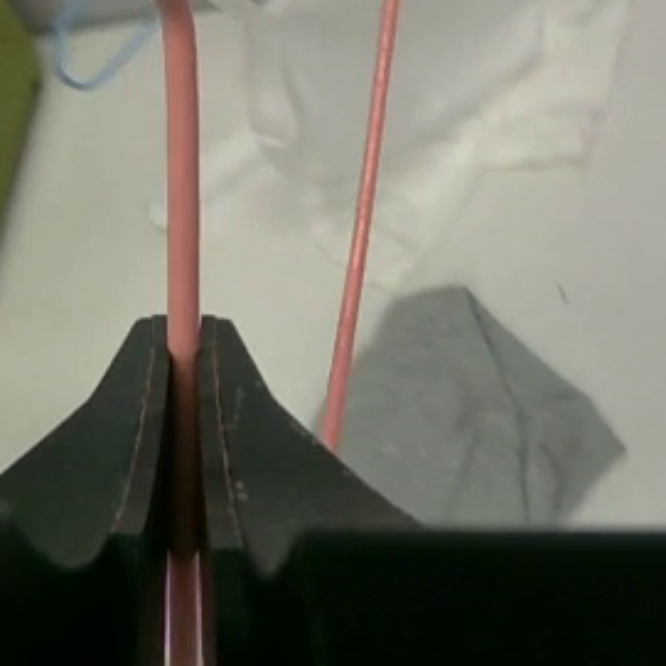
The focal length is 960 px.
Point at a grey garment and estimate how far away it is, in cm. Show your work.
Location: (465, 428)
Edge pixels: (371, 345), (564, 517)
Apparent span = √((564 − 371)² + (517 − 345)²) = 259 px
Real span ≈ 15.4 cm
Depth = focal length × real span ÷ apparent span = 960 × 15.4 ÷ 259 = 57.1 cm
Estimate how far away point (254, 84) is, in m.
0.544
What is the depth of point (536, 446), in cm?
55.2
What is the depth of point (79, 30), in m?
0.917
